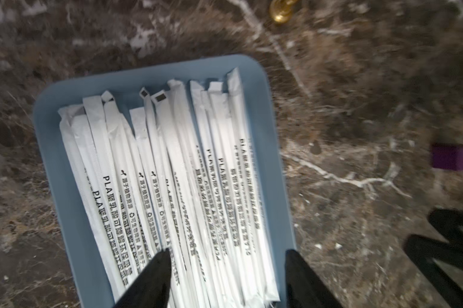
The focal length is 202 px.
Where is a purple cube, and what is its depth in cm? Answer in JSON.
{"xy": [452, 156], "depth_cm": 25.4}
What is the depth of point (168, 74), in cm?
17.9
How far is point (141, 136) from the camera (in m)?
0.188
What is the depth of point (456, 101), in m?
0.284
